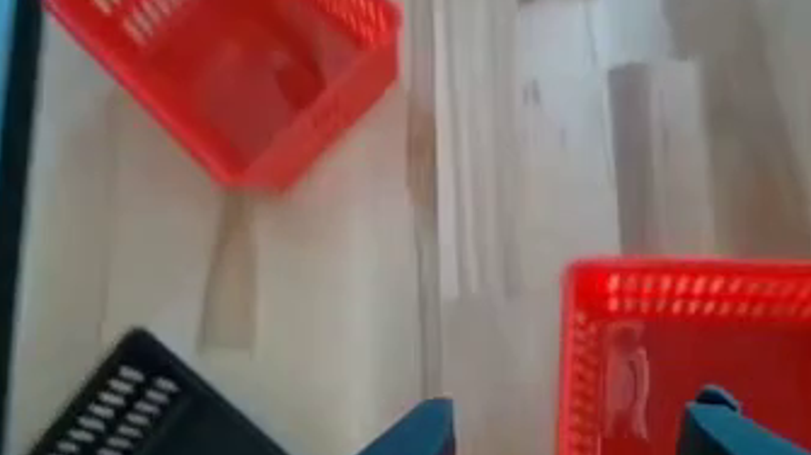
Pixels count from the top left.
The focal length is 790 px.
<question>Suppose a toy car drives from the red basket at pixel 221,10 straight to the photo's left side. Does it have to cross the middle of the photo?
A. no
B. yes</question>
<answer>A</answer>
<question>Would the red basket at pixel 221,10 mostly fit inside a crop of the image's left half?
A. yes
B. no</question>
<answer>A</answer>
